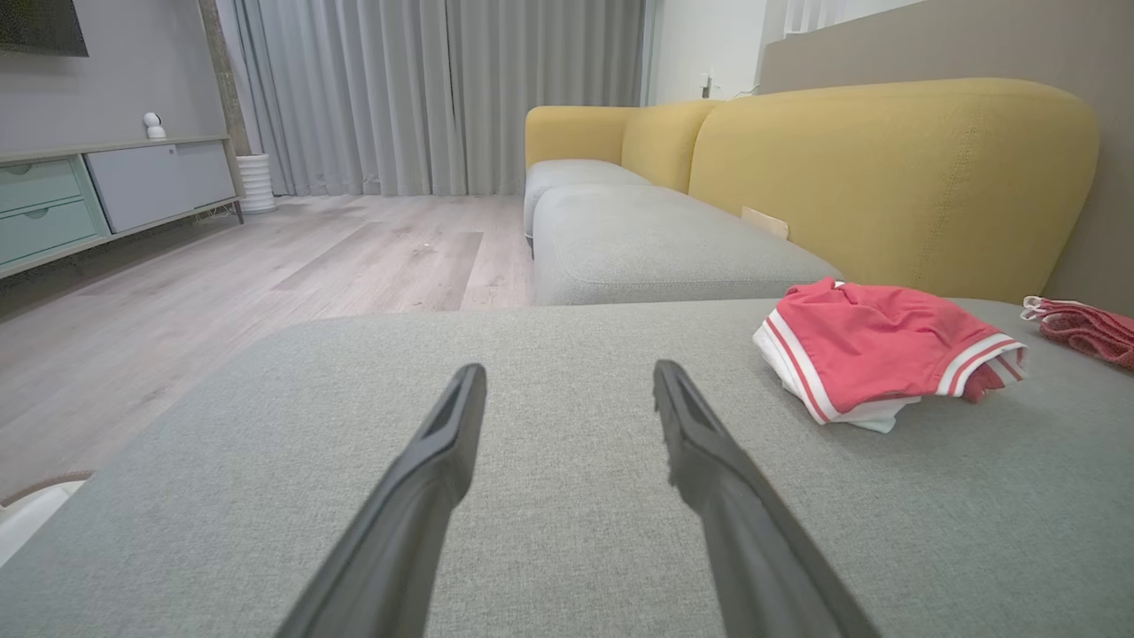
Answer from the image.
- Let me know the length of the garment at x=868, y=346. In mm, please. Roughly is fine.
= 216
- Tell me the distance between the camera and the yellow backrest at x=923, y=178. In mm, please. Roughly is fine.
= 698
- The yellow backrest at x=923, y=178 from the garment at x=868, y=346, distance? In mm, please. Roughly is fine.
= 604
